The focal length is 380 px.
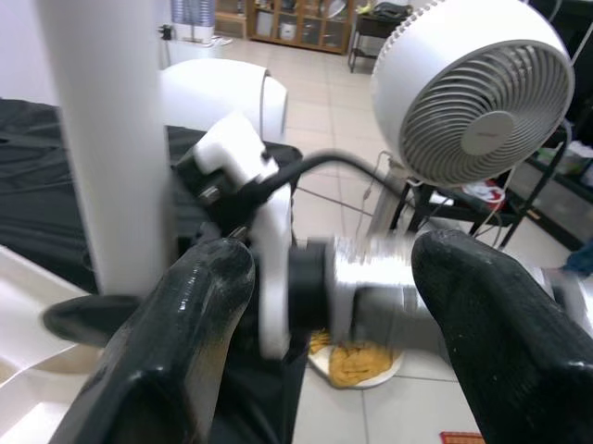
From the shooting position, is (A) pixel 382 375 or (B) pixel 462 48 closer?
(B) pixel 462 48

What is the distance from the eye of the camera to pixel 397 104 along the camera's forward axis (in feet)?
1.729

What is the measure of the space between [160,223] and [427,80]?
0.395 metres

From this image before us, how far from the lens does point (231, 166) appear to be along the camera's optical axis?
167mm

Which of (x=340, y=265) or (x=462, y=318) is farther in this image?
(x=340, y=265)

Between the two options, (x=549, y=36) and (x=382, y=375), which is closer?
(x=549, y=36)

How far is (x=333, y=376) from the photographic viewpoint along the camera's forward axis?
952mm

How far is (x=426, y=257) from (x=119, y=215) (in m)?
0.139

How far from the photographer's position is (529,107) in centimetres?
47.7

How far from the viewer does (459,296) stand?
7.9 cm

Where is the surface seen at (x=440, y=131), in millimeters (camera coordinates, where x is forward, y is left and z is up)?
(513, -186, 123)

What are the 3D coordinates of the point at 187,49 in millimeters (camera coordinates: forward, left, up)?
(1199, 390, 560)

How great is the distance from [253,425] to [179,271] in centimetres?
19.7

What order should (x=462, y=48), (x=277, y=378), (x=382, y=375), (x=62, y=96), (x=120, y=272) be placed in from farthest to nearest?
(x=382, y=375), (x=462, y=48), (x=277, y=378), (x=120, y=272), (x=62, y=96)

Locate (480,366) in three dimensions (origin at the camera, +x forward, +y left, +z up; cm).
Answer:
(7.1, -3.3, -2.8)

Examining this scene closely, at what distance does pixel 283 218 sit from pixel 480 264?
114 mm

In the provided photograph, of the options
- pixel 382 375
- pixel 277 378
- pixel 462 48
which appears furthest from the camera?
pixel 382 375

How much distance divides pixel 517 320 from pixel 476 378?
0.017m

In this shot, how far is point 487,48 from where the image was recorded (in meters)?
0.418

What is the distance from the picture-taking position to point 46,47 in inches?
5.28

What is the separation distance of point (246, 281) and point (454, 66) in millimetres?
434

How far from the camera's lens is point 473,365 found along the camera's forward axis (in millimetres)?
73

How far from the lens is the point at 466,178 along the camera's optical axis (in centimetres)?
57.8
